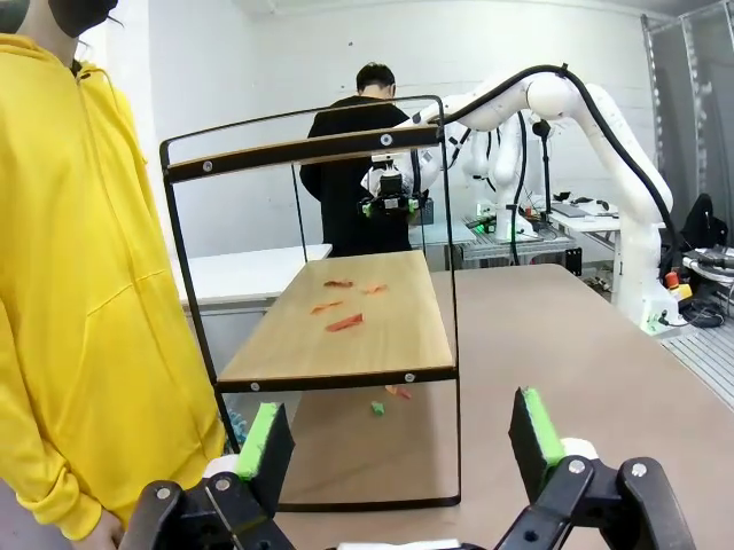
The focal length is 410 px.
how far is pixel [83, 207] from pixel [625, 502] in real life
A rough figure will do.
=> roughly 545 mm
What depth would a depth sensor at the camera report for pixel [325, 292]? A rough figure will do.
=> The camera is 523 mm from pixel [325, 292].
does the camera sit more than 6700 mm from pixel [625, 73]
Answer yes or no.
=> No.
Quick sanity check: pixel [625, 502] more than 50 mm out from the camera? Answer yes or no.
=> Yes.
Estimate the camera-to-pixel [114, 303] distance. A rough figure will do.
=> Depth: 450 mm.
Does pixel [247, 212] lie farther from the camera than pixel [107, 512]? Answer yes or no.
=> Yes.
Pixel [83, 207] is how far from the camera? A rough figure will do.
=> 401 mm or so.
